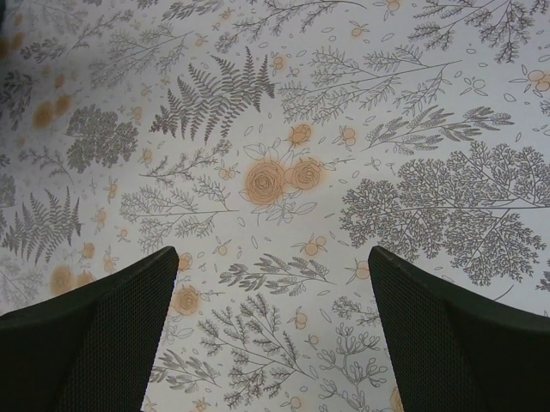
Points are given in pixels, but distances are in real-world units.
The distance of the point at x=382, y=86 from the point at x=321, y=240 is about 5.7 in.
Measured from the camera, the point at x=195, y=236 is 13.5 in away.
Of the point at x=1, y=256 and the point at x=382, y=86, the lower depth value goes to the point at x=382, y=86.
Measured from the camera, the point at x=143, y=292 is 4.3 in away.
Looking through the camera, the point at x=15, y=150 is about 19.0 in away.
The image puts the point at x=533, y=196 at a depth of 9.4 in.
The camera's distance to the point at x=321, y=240 comes out to 11.5 in.
